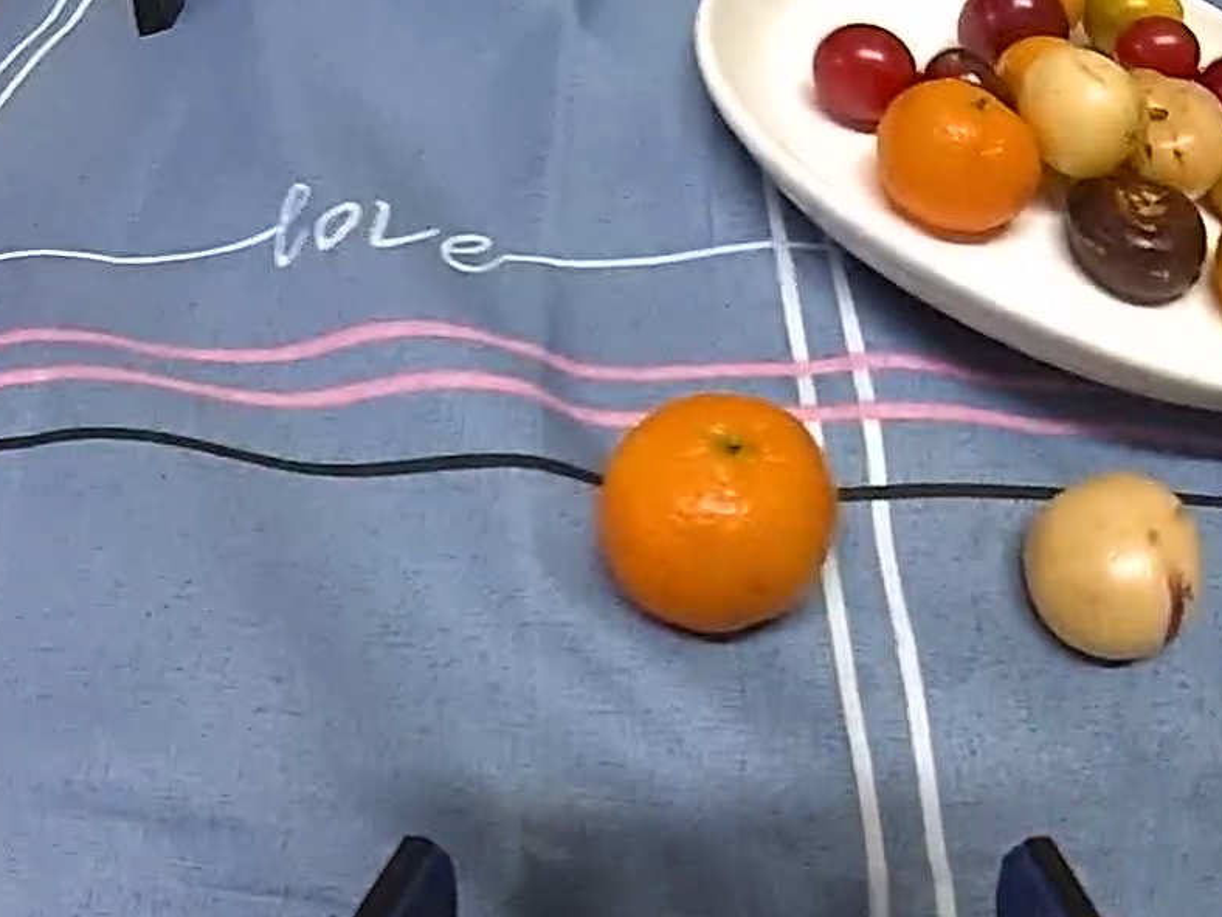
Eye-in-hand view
From the viewpoint of this photo, the blue cloth located at (81, 669) is 16.9 centimetres away.
As far as I can tell, the orange located at (718, 494) is 16.8 centimetres from the camera.
To grasp the orange located at (718, 494), the gripper must open about 4.3 centimetres.
